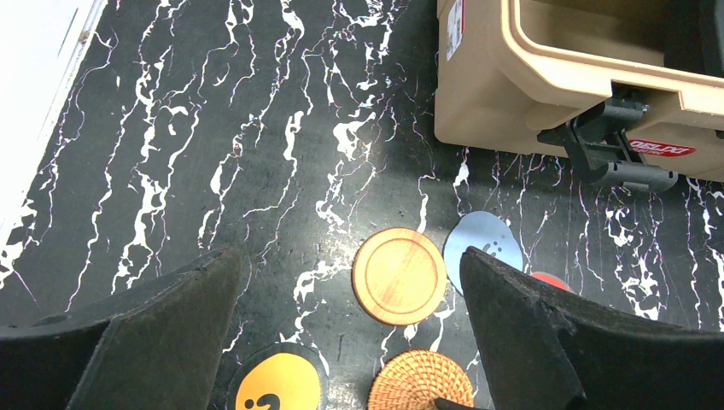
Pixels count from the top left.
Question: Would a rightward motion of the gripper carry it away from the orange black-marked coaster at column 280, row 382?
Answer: yes

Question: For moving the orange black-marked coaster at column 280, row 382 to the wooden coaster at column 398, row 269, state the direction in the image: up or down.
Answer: up

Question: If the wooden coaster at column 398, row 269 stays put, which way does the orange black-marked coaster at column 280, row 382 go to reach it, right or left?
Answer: right

